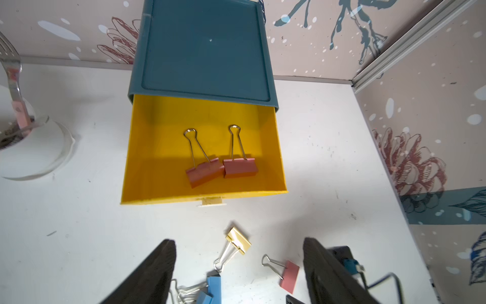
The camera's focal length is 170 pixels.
**Question:** The blue clip @ (x=213, y=280): how do the jaws need to move on all three axes to get there? (Unit: inches)
**Answer:** 2.0 inches left, 10.7 inches down, 4.9 inches forward.

**Question:** Is the gripper going to be short of the yellow top drawer @ (x=159, y=158) even after moving 4 inches in the direction it points? (Y/N)
**Answer:** Y.

**Question:** How far are the fingers' ends from the yellow clip @ (x=235, y=238)? (Unit: inches)
**Answer:** 11.7 inches.

